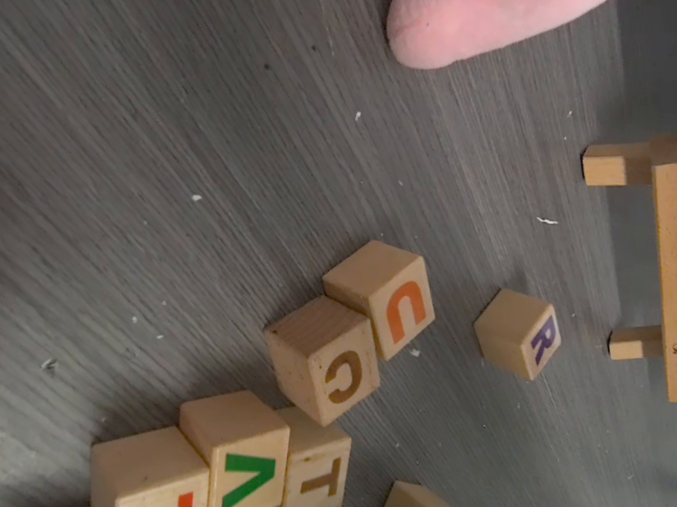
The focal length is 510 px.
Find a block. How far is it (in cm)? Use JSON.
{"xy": [379, 281], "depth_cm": 18.6}
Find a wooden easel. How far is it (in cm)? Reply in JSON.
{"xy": [657, 162], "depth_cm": 25.7}
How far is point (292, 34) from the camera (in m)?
0.171
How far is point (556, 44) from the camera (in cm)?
25.9
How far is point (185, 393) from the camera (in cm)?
18.0
